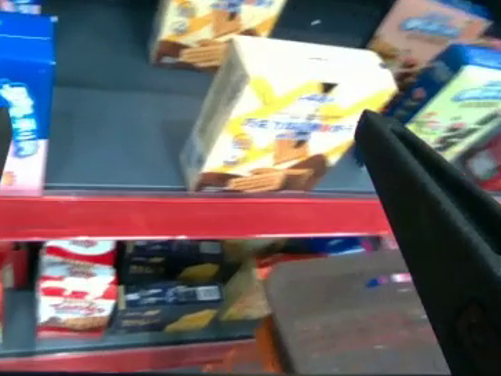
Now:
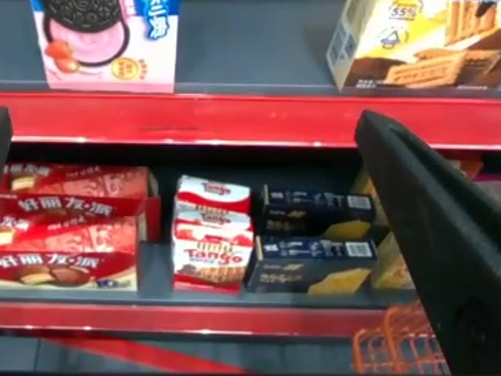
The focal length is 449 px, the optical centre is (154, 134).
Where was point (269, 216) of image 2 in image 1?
[132, 262]
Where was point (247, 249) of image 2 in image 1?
[109, 302]
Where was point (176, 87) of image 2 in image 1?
[44, 192]
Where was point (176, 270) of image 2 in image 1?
[41, 322]
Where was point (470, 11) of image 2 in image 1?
[289, 145]
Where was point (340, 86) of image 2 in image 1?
[191, 189]
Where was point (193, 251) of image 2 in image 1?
[58, 305]
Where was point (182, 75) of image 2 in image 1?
[49, 174]
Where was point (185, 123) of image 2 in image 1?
[51, 222]
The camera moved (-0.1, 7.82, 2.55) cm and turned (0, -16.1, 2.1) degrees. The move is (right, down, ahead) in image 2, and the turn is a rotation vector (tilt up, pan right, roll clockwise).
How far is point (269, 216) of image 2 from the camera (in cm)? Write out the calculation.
In image 1: (132, 262)
Lens distortion: small
With the camera's turn undone = (132, 262) rotated by (0, 16.1, -2.1) degrees = (265, 264)
Shift in y = 264 - 216 = 48 px
Pixels from centre = 264 - 134 = 130 px
Depth = (focal length * move down - pixels from centre * move ahead) / shift = (449 * 7.82 - 130 * 2.55) / 48 = (3511.18 - 331.5) / 48 = 3179.68 / 48 = 66.2 cm
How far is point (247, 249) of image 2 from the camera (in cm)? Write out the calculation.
In image 1: (109, 302)
Lens distortion: small
With the camera's turn undone = (109, 302) rotated by (0, 16.1, -2.1) degrees = (243, 303)
Shift in y = 303 - 249 = 54 px
Pixels from centre = 303 - 134 = 169 px
Depth = (focal length * move down - pixels from centre * move ahead) / shift = (449 * 7.82 - 169 * 2.55) / 54 = (3511.18 - 430.95) / 54 = 3080.23 / 54 = 57.0 cm
